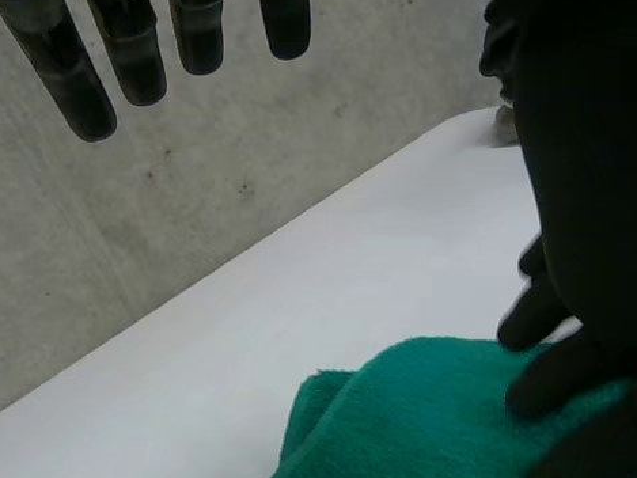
How far off is pixel 18,390 from whoever took this picture?
A) 67 inches
B) 40 inches
C) 23 inches
D) 114 inches
Answer: C)
Pixel 303,103 vs pixel 122,236: is the first one farther from the camera?
A) No
B) Yes
Answer: B)
Straight-line distance, pixel 122,236 to pixel 333,296?
A) 13 inches
B) 23 inches
C) 83 inches
D) 44 inches
Answer: A)
Guess how far pixel 264,193 is from the lens.
A) 30 inches
B) 8 inches
C) 15 inches
Answer: A)
Can you tell how far pixel 482,94 is from the camera?
A) 102 inches
B) 26 inches
C) 64 inches
D) 41 inches
Answer: D)
What is the depth value of pixel 310,163?
A) 89 inches
B) 53 inches
C) 19 inches
D) 32 inches
Answer: D)
